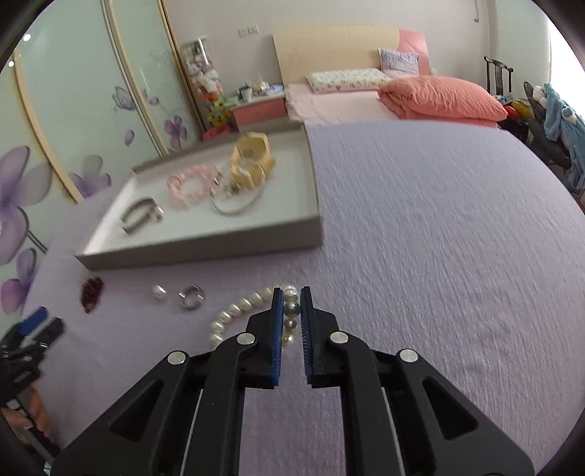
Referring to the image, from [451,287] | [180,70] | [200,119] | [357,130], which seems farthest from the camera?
[200,119]

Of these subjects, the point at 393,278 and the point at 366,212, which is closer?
the point at 393,278

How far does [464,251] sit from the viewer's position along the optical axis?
15.5 centimetres

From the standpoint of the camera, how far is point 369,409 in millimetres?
42

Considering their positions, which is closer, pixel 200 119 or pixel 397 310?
pixel 397 310

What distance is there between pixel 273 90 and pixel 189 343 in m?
2.001

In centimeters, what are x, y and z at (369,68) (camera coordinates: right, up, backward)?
(69.9, 151.8, -151.8)

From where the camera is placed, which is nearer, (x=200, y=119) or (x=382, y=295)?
(x=382, y=295)

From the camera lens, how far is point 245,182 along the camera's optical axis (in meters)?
0.248

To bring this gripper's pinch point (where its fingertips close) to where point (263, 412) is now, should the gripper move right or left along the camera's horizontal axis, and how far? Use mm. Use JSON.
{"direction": "left", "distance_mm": 19}

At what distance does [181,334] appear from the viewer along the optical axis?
153mm

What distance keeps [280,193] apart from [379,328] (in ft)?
0.551

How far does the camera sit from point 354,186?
23.1 centimetres

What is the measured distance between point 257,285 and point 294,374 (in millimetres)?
76

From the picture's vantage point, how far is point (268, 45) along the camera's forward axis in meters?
1.459

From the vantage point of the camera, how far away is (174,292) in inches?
7.15

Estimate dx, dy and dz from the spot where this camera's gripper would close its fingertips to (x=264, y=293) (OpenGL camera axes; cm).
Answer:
(-2.1, -0.5, -3.3)

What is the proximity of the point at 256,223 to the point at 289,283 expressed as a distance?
0.074 m

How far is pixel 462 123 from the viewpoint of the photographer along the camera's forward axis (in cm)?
81.8

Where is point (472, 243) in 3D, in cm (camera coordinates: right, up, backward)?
(16.4, -0.5, -15.7)

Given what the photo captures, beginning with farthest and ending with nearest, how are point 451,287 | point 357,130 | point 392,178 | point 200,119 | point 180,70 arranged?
1. point 200,119
2. point 180,70
3. point 357,130
4. point 392,178
5. point 451,287

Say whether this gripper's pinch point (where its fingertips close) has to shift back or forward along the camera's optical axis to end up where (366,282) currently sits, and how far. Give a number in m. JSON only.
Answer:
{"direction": "forward", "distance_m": 0.029}

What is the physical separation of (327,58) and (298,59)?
10.15 inches

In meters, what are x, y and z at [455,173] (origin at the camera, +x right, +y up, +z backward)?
(0.206, 0.081, -0.222)

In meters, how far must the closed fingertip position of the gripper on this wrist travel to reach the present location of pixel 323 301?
0.035

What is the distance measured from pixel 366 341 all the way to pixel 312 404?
0.053 meters

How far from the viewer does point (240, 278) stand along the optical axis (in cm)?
18.0
